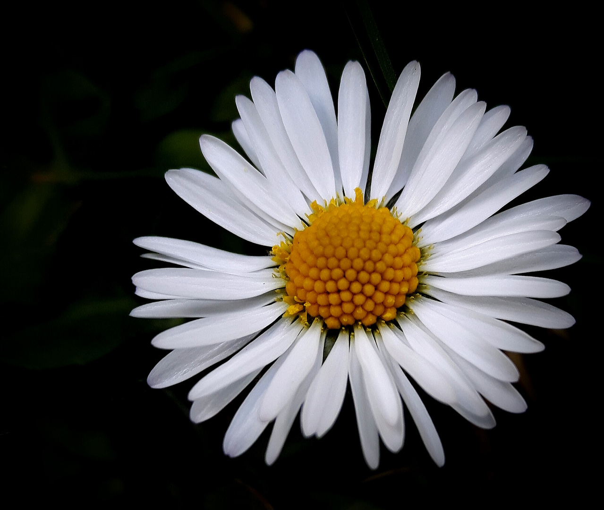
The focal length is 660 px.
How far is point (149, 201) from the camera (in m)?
0.043
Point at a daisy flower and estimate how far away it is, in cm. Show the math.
Pixel: (360, 261)
Endpoints: (153, 341), (584, 199)
Size in pixels = sqrt((584 - 153)**2 + (341 - 199)**2) = 454 px
Actual size ~ 2.3 cm
Distance from the camera = focal length * actual size / size in pixels = 660 * 2.3 / 454 = 3.3 cm
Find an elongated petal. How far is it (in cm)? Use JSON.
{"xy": [206, 283], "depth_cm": 3.4}
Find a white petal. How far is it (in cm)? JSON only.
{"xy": [522, 220], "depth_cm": 3.3}
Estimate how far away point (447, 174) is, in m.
0.034
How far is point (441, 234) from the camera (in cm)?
3.5
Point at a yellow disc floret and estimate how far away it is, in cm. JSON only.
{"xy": [349, 263], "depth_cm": 3.4}
